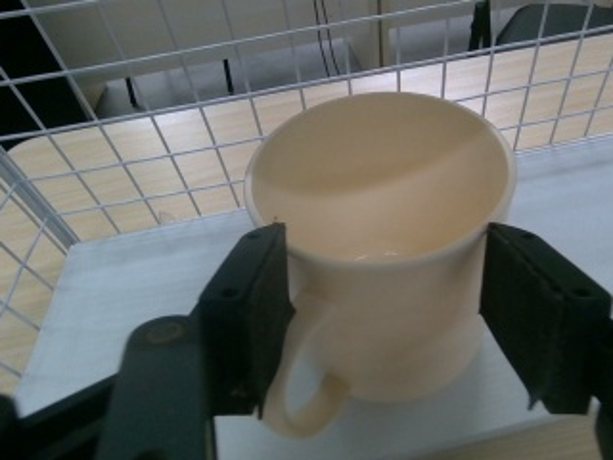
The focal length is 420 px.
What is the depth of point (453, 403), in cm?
16.6
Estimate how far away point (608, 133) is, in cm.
26.8
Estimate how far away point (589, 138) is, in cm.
26.8
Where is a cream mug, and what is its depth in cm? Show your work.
Location: (382, 173)
Edge pixels: (373, 95), (397, 399)
Size in pixels = sqrt((397 - 373)^2 + (399 - 95)^2) = 305 px
Physical size: about 11.9 cm
Distance = focal length * physical size / size in pixels = 420 * 11.9 / 305 = 16.4 cm
